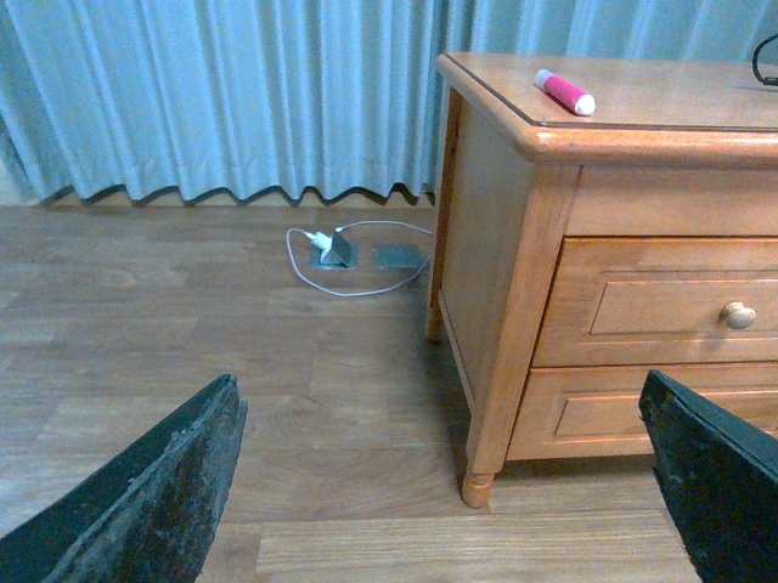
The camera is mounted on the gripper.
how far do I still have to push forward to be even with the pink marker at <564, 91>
Around 35.9 centimeters to go.
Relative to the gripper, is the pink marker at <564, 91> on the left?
no
